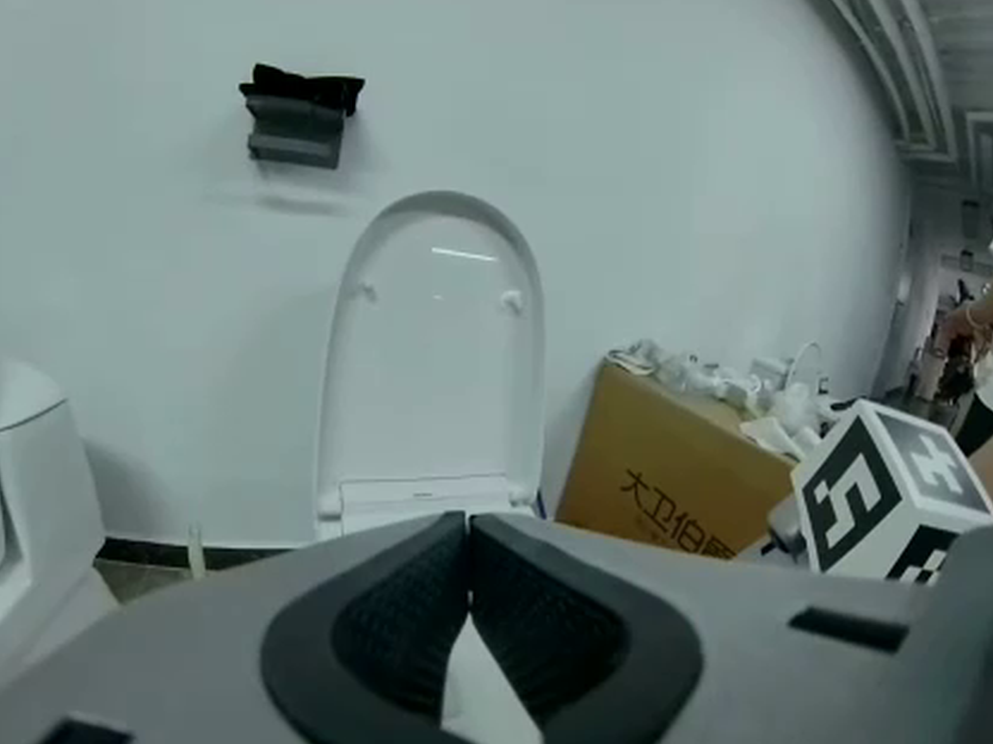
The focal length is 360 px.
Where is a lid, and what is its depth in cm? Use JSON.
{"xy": [435, 346], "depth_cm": 60.3}
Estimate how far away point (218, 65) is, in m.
0.52
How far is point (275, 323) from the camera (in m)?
0.69
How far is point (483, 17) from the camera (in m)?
0.64
